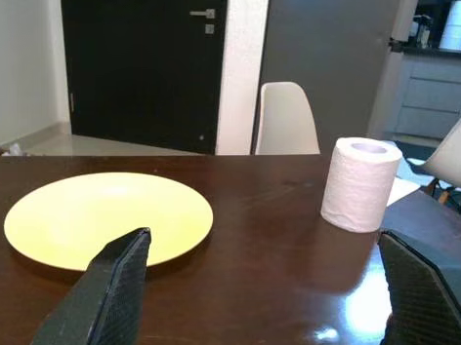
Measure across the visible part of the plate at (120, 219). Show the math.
Physical span ~ 21.2 cm
Edges: (4, 228), (212, 212)
Apparent span = sqrt((212 - 4)**2 + (228 - 212)**2) = 209 px
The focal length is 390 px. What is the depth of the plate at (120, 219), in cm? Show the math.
Depth = focal length * physical span / apparent span = 390 * 21.2 / 209 = 39.6 cm
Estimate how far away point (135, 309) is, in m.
0.09
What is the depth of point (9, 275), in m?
0.34
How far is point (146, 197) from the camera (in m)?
0.49
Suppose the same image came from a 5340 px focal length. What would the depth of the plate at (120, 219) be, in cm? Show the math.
Depth = focal length * physical span / apparent span = 5340 * 21.2 / 209 = 541.7 cm
